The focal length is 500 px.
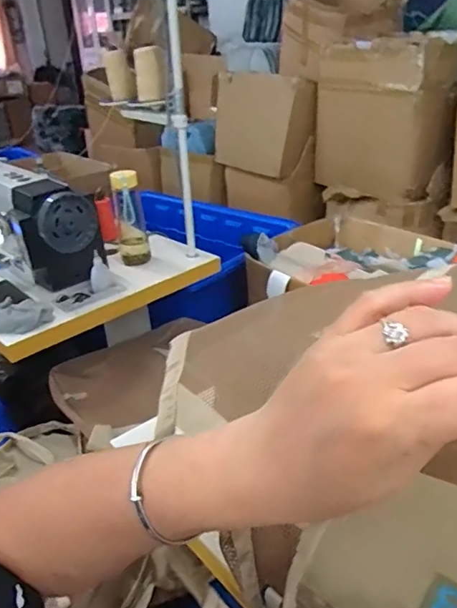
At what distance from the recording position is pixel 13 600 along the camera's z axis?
28.2 centimetres

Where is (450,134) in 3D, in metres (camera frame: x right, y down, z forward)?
(1.034, -0.784, 2.394)

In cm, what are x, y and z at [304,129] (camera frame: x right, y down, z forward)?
(40.8, -93.8, 278.4)

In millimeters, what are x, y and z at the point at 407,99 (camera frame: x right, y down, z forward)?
(812, -919, 2341)

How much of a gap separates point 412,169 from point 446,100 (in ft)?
1.036

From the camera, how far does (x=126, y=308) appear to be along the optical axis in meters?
1.069

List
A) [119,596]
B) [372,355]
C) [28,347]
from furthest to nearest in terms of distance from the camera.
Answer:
[28,347], [119,596], [372,355]

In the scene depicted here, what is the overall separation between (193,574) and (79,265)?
74.1cm

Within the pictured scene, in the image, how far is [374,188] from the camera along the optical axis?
2.608m

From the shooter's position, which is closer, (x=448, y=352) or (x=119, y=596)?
(x=448, y=352)

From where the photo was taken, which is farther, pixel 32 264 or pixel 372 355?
pixel 32 264

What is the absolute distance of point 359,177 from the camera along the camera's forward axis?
264.5 cm

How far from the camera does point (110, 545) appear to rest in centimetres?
30.1

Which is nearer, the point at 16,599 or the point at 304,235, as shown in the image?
the point at 16,599

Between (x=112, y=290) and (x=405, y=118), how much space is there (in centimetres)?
187.8

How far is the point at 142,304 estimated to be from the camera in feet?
3.567

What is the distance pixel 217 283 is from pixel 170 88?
0.629 metres

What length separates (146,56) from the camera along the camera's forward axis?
1082 millimetres

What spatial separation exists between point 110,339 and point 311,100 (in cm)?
194.5

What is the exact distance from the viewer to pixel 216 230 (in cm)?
205.0

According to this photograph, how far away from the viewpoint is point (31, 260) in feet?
3.449

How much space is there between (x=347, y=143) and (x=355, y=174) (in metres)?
0.159

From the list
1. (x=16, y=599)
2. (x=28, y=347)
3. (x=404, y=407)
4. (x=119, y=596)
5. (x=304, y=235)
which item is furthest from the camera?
(x=304, y=235)
